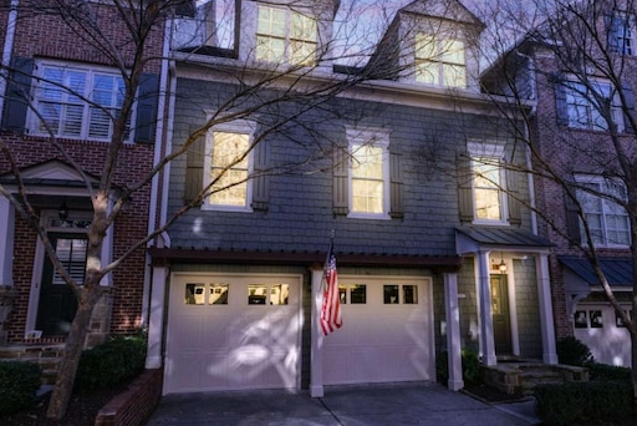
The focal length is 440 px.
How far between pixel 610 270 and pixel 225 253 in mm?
8816

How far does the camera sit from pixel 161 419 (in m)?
6.77

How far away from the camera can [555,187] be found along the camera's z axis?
10.8m

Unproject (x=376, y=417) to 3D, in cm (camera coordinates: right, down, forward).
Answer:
(94, 333, 700)

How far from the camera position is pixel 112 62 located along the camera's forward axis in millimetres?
9061

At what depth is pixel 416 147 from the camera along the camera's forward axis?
1037 cm

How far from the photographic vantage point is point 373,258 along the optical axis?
29.1 ft

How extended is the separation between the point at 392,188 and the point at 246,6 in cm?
527

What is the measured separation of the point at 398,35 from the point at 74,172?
21.2 ft

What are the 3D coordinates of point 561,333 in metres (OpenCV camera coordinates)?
(5.70, 2.81, 10.04)

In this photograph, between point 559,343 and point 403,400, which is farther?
point 559,343

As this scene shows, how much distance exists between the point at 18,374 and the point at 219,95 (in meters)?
6.27

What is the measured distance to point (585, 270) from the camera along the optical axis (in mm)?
10015

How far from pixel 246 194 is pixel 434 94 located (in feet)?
16.7

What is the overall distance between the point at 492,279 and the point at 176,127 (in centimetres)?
797

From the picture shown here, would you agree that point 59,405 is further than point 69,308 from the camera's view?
No

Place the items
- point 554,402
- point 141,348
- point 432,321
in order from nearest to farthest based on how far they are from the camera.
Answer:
point 554,402 → point 141,348 → point 432,321

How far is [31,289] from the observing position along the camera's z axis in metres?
8.01

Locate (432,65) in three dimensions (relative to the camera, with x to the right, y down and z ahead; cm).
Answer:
(277, -357, 1058)

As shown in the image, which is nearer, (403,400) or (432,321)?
(403,400)

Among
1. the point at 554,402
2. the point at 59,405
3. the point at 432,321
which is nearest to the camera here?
the point at 59,405

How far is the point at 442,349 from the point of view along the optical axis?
9563 mm

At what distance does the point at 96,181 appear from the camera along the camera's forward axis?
7.79m
